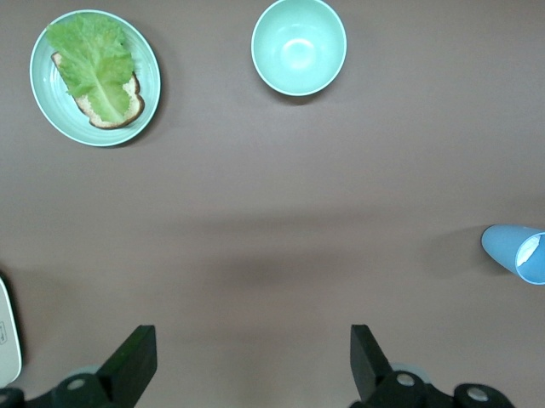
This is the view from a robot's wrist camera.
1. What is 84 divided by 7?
12
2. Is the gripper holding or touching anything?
No, the gripper isn't holding or touching anything.
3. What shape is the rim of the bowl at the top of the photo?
Round
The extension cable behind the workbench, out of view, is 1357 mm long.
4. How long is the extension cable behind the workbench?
The extension cable is 1357 mm long.
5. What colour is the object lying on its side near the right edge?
The object near the right edge is blue.
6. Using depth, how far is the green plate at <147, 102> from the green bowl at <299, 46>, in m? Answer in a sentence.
It's about 0.253 meters.
